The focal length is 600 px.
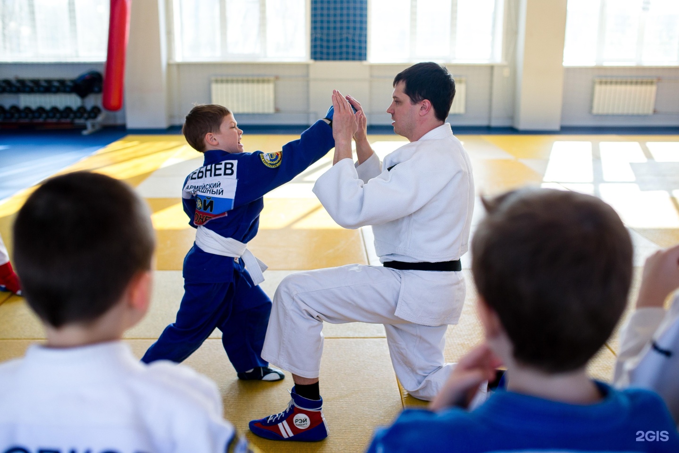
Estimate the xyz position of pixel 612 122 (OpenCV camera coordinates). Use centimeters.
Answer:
(525, -200, 1146)

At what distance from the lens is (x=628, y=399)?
0.95 meters

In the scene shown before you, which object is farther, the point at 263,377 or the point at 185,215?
the point at 185,215

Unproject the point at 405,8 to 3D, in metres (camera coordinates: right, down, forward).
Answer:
(1.21, -3.99, 10.91)

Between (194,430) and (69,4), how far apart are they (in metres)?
11.7

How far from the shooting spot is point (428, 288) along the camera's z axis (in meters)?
2.20

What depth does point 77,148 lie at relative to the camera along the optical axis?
870cm

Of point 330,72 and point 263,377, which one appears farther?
point 330,72

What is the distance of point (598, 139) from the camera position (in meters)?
9.56

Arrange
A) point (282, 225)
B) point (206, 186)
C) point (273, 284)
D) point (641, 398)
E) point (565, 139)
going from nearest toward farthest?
point (641, 398), point (206, 186), point (273, 284), point (282, 225), point (565, 139)

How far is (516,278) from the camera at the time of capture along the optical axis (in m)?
0.86

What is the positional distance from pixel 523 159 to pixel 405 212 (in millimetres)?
6044

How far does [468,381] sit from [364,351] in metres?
1.85

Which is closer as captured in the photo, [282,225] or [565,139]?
[282,225]

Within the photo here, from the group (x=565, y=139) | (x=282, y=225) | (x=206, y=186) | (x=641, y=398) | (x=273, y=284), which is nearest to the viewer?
(x=641, y=398)

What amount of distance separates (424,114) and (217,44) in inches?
375

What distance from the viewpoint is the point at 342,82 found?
35.9ft

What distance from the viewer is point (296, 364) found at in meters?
2.14

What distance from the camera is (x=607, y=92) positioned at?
11.1 meters

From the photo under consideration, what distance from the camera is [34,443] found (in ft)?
3.00

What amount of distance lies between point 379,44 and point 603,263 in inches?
426

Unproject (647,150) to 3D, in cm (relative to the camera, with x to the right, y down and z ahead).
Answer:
(436, -107, 845)

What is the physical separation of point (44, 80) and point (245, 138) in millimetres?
4155
